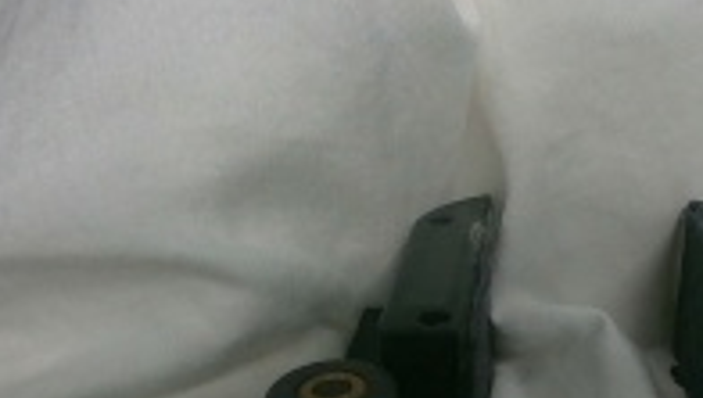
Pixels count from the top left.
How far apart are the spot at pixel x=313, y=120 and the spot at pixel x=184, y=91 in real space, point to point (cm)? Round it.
A string stretched from the spot at pixel x=313, y=120 to the spot at pixel x=184, y=91 would measure 2 centimeters.
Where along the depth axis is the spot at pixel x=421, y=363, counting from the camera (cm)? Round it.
From where the picture was taken, the spot at pixel x=421, y=363 is about 8 centimeters away.
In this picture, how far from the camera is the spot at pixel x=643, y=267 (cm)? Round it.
The spot at pixel x=643, y=267 has a depth from the camera of 12 centimeters.
